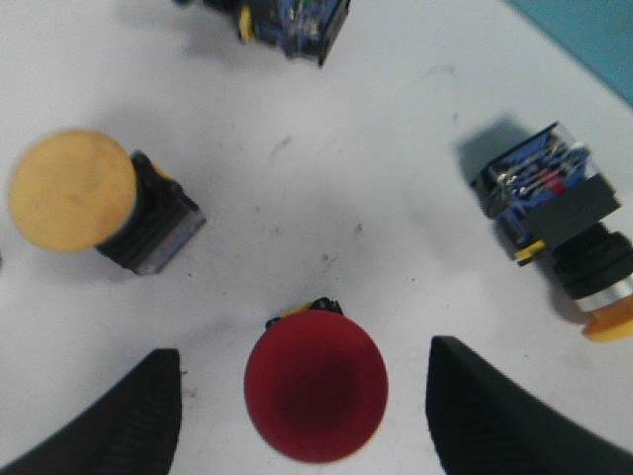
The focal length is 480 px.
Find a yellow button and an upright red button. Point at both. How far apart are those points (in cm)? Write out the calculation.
Yellow button: pixel (72, 190), depth ≈ 14.1 cm
Upright red button: pixel (316, 396), depth ≈ 12.8 cm
Gap in the image plane ≈ 8.9 cm
Depth gap = 14.1 - 12.8 = 1.3 cm
Distance = √(gap in the image plane² + depth gap²) = √(8.9² + 1.3²) = 9.0 cm
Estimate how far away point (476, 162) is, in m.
0.212
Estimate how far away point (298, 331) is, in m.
0.133
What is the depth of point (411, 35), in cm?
22.4
